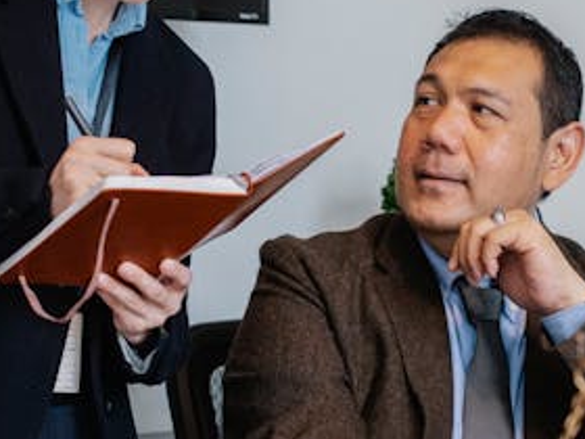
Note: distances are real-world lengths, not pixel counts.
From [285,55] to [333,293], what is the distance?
4.33 feet

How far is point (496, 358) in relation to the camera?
1989mm

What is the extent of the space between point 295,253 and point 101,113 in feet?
0.96

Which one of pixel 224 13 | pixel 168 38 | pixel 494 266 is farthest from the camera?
pixel 224 13

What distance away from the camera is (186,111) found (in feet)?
7.03

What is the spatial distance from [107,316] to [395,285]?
33cm

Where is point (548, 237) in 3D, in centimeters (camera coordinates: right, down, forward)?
(27, 2, 191)

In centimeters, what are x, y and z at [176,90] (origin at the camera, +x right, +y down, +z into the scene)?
(-14, -15, 213)

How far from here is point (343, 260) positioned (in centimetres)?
203

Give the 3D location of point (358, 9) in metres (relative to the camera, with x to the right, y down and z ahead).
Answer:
(0.12, -0.39, 3.33)

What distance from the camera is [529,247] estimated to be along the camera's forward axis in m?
1.87

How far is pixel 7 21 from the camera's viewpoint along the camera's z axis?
6.57 feet

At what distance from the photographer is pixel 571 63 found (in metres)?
2.16

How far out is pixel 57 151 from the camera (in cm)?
202

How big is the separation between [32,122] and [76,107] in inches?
2.8

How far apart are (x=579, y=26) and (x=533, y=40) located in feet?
5.00

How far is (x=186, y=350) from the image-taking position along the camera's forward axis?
2129 millimetres

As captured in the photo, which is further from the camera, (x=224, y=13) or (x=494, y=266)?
(x=224, y=13)

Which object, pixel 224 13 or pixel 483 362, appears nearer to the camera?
pixel 483 362

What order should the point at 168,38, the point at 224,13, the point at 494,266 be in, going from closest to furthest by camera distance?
the point at 494,266
the point at 168,38
the point at 224,13

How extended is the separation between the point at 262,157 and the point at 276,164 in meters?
1.45

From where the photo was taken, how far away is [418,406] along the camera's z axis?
75.9 inches
